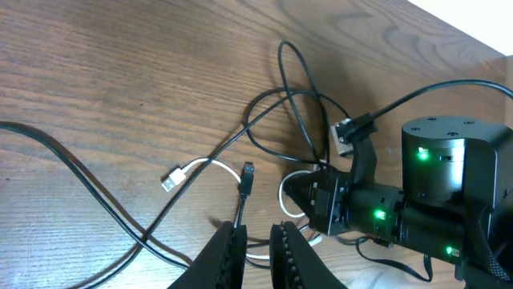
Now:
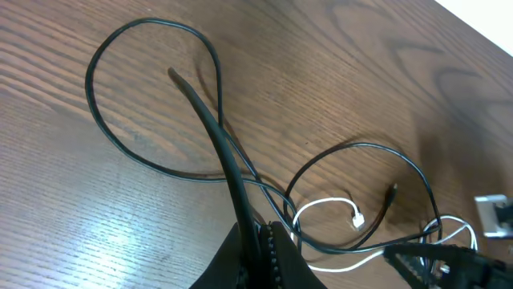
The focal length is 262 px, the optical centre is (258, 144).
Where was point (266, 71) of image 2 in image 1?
[53, 30]
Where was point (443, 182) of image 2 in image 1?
[313, 107]
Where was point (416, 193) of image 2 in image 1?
[287, 125]
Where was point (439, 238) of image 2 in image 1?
[322, 161]
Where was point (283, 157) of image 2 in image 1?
[115, 128]
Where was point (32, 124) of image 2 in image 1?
out of view
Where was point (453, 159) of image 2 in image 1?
[316, 82]
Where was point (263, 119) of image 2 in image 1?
[71, 90]
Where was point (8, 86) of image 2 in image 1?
out of view
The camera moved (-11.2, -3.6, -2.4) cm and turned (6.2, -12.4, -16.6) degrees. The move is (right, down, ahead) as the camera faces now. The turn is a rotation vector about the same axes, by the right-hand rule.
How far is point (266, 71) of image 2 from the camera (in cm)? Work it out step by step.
Match in image 1: (53, 30)
Lens distortion: small
Corrected for the turn = (53, 30) rotated by (-6.2, 12.4, 16.6) degrees = (168, 35)
Disparity in x = 168 - 266 = -98 px
Pixels from centre = 168 - 258 = -90 px
Depth = (focal length * move right - pixels from centre * move ahead) / disparity = (262 * (-11.2) - (-90) * (-2.4)) / (-98) = (-2934.4 - 216) / (-98) = -3150.4 / (-98) = 32.1 cm
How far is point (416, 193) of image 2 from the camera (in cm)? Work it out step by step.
Match in image 1: (287, 125)
Lens distortion: small
Corrected for the turn = (287, 125) rotated by (-6.2, 12.4, 16.6) degrees = (346, 171)
Disparity in x = 346 - 416 = -70 px
Pixels from centre = 346 - 258 = 88 px
Depth = (focal length * move right - pixels from centre * move ahead) / disparity = (262 * (-11.2) - 88 * (-2.4)) / (-70) = (-2934.4 - (-211.2)) / (-70) = -2723.2 / (-70) = 38.9 cm
